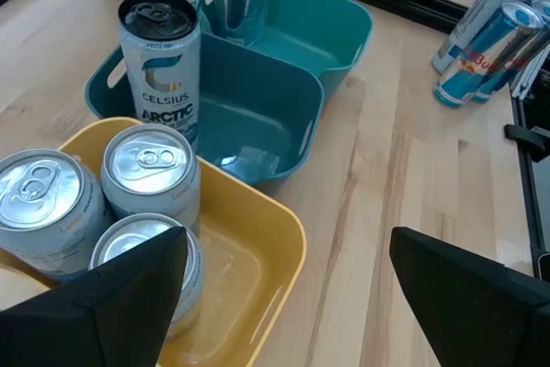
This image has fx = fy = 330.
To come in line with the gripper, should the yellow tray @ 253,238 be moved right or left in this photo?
Right.
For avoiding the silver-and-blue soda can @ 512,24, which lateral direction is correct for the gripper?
Left.
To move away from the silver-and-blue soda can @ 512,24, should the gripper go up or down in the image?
Down.
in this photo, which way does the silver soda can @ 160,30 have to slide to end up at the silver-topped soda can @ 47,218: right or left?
Left.
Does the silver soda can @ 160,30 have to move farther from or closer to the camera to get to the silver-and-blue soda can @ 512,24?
Farther.
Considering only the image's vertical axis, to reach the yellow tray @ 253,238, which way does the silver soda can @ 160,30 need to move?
Down.
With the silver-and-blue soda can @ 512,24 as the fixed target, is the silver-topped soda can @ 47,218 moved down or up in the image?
Up.
